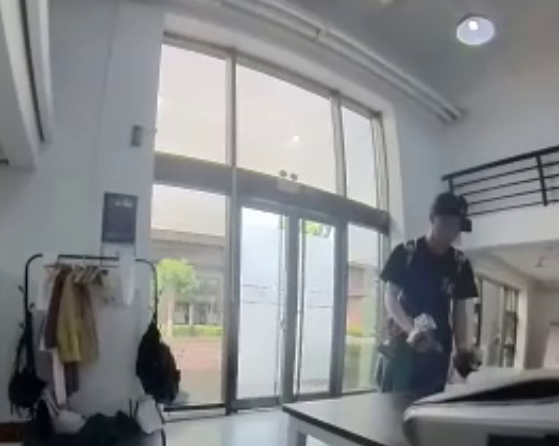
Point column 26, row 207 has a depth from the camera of 1.98 m.
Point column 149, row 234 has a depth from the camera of 2.43 m.
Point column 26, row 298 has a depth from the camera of 1.67 m.
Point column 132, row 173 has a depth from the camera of 2.49 m.
